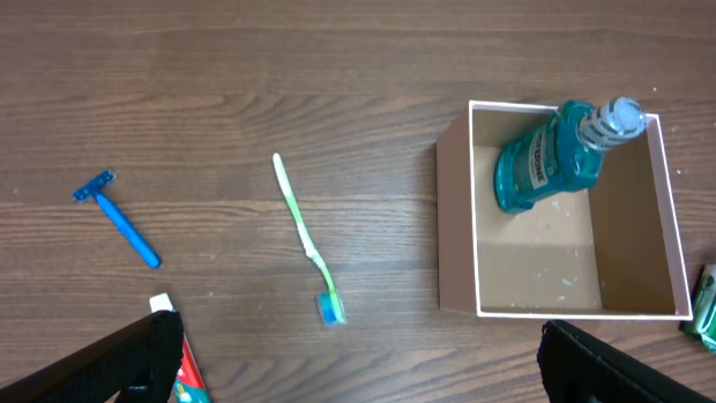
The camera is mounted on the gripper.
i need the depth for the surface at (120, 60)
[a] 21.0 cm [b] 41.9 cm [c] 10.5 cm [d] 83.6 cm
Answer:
b
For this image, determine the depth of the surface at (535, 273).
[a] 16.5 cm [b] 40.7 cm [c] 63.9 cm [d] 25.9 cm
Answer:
b
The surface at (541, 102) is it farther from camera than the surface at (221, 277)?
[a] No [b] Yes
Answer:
b
